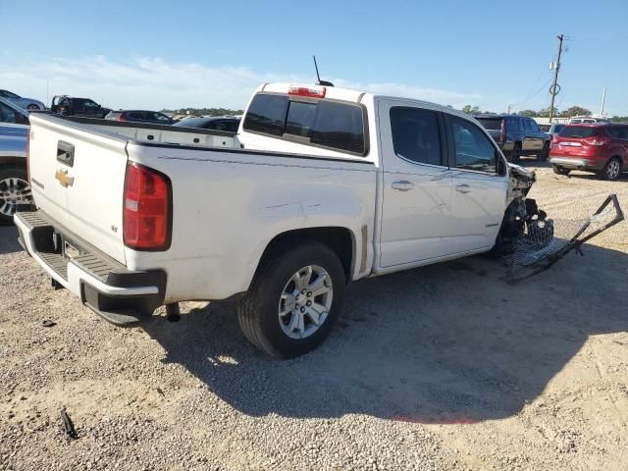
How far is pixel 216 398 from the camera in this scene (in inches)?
123

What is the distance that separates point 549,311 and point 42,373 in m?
4.36

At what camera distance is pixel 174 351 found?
366 centimetres

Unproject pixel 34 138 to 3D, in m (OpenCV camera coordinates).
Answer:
(-2.10, -0.73, 3.80)

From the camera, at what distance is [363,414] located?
307 centimetres

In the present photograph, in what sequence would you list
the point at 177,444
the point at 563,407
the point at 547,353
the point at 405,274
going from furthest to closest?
the point at 405,274
the point at 547,353
the point at 563,407
the point at 177,444

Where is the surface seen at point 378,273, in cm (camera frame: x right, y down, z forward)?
(53, 31, 418)

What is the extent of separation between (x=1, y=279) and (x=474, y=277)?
4.92 meters

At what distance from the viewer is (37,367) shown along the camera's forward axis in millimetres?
3328

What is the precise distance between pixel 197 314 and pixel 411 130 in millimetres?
2408

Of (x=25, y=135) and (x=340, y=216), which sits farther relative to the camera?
(x=25, y=135)

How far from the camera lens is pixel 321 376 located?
136 inches

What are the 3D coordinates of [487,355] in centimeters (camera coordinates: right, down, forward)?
(135, 94, 393)

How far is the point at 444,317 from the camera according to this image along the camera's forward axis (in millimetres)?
4598

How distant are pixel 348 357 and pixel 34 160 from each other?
110 inches

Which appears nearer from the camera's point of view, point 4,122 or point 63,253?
point 63,253

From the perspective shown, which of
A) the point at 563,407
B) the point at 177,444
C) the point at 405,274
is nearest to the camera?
the point at 177,444

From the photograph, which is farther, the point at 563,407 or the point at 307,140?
the point at 307,140

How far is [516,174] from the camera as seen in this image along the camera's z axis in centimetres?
605

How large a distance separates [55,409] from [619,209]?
572cm

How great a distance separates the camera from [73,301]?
435 centimetres

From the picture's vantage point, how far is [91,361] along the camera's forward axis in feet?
11.3

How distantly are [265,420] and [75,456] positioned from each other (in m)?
1.01
